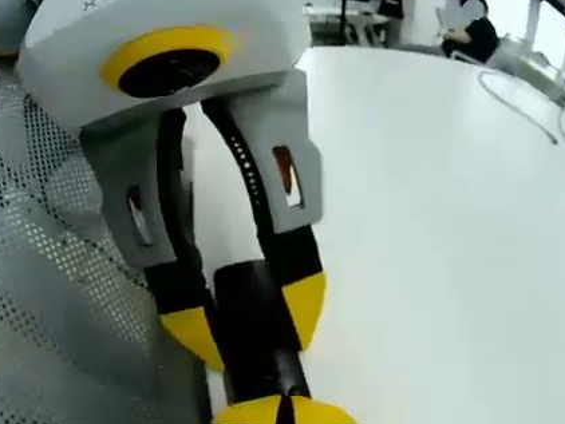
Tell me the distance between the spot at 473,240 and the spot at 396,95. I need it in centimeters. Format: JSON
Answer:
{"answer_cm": 28.7}
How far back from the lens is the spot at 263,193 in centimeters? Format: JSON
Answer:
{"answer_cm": 10.9}
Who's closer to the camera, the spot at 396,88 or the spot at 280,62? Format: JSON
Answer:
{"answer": "spot at 280,62"}
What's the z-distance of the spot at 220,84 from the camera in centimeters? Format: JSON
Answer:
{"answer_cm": 8.6}
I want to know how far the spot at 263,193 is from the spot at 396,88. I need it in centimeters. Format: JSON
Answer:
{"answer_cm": 41.4}
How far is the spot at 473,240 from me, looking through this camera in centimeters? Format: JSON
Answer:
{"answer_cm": 18.9}
